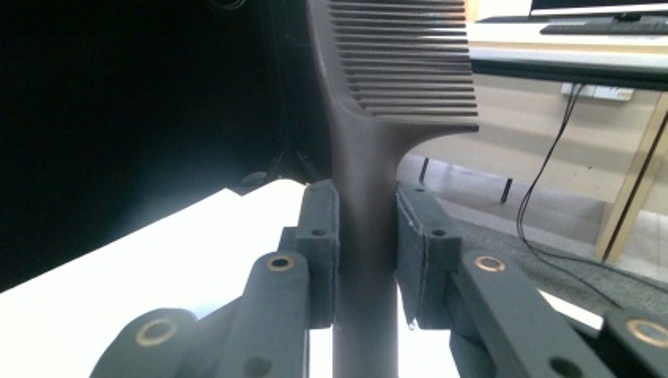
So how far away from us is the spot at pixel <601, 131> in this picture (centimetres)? 105.7 centimetres
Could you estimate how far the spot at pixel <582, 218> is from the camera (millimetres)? 1466 millimetres
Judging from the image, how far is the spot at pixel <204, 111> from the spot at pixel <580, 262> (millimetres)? 1506 millimetres
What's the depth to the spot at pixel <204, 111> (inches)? 49.1 inches
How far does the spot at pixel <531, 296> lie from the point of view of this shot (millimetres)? 58 millimetres
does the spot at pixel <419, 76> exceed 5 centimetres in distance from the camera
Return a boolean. true
